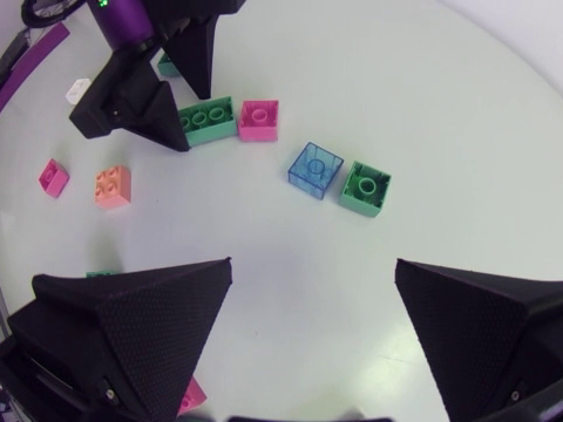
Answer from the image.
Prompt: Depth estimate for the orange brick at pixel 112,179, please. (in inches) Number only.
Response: 7.2

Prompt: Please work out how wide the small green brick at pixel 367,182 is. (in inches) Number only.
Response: 1.2

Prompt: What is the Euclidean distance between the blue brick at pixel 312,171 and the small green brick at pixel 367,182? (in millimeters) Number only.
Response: 42

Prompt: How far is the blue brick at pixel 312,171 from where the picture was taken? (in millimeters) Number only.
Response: 199

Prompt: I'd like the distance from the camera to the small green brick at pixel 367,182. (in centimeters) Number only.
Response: 19.9

